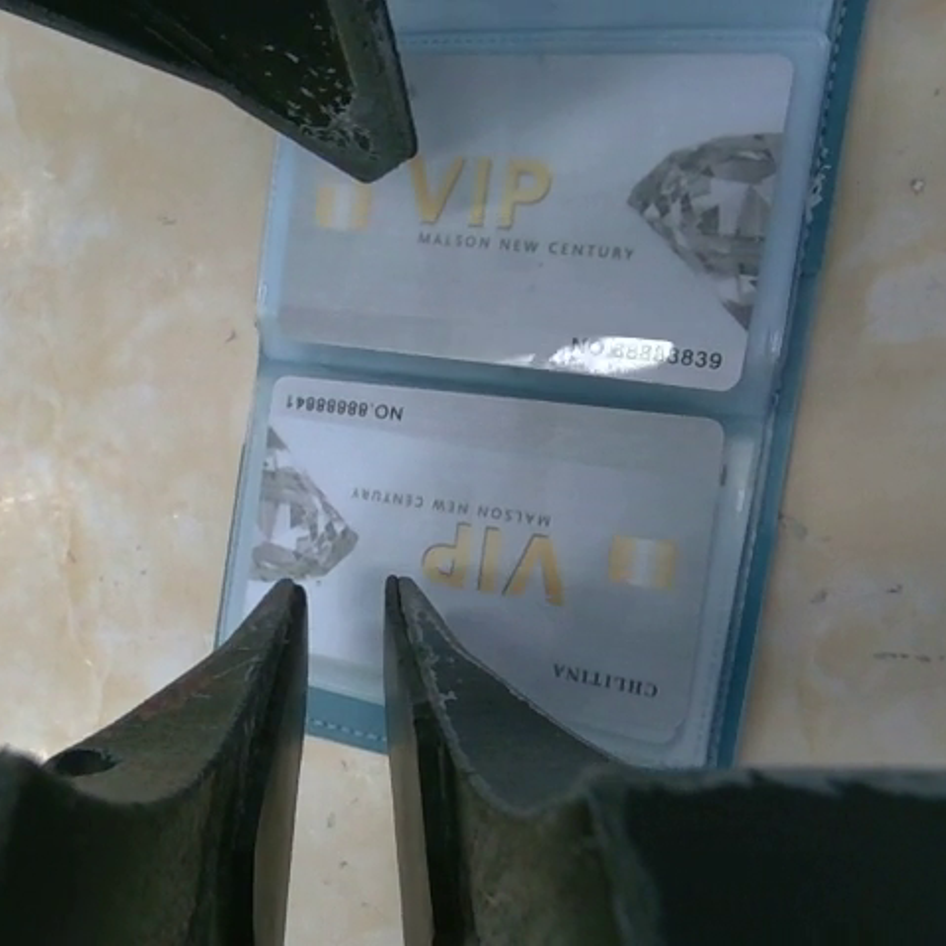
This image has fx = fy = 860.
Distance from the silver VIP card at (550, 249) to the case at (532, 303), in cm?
1.0 centimetres
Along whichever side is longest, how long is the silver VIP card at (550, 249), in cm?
8.6 centimetres
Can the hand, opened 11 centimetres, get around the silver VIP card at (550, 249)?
yes
